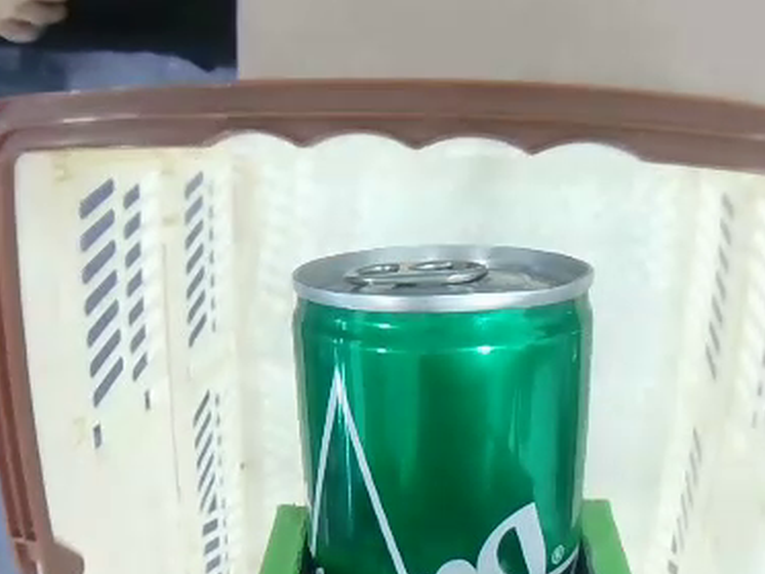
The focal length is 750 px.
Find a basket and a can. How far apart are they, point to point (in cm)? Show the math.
Basket: pixel (142, 220), depth ~ 27.9 cm
Can: pixel (439, 353), depth ~ 10.6 cm
Gap in the image plane ~ 11.4 cm
Depth gap = 27.9 - 10.6 = 17.3 cm
Straight-line distance = sqrt(gap in the image plane**2 + depth gap**2) = sqrt(11.4**2 + 17.3**2) = 20.7 cm
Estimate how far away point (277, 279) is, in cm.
38.7
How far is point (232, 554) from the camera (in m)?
0.40
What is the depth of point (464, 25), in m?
0.34
